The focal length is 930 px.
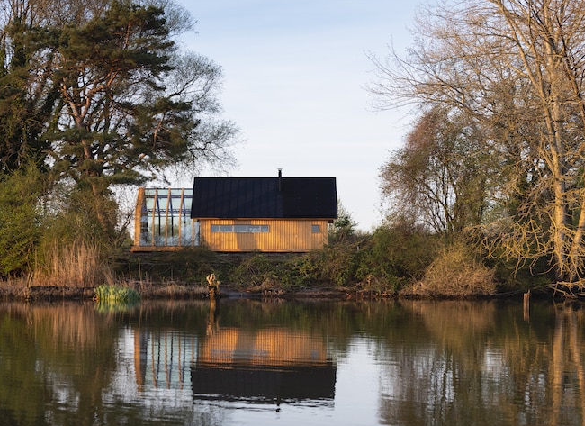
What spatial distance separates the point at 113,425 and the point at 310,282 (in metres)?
28.5

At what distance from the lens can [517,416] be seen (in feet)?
29.2

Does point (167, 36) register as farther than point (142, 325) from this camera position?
Yes

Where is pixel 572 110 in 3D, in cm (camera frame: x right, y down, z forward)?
(843, -307, 2872)

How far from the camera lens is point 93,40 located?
3606 cm

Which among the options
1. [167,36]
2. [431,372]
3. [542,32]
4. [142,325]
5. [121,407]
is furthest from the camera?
[167,36]

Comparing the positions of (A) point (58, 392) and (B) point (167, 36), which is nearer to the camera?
(A) point (58, 392)

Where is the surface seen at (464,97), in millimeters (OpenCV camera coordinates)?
(5739, -3827, 31683)

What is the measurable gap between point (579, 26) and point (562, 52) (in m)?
0.91

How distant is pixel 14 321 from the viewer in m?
20.2

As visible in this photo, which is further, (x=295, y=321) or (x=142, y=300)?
(x=142, y=300)

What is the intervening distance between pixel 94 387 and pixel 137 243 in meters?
31.1

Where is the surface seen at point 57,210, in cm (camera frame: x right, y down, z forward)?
(-810, -10, 3166)

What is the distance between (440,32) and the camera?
97.8 ft

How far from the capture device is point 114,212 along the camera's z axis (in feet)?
112

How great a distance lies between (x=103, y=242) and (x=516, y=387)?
75.0ft

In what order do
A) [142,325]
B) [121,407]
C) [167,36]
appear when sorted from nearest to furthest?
[121,407] < [142,325] < [167,36]

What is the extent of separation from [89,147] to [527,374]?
97.2 feet

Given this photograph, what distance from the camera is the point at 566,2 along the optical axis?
28.8 m

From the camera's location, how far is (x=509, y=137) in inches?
1205

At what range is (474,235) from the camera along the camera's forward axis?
30974 millimetres

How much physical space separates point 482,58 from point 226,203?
693 inches

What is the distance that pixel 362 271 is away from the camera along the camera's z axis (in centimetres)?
3571
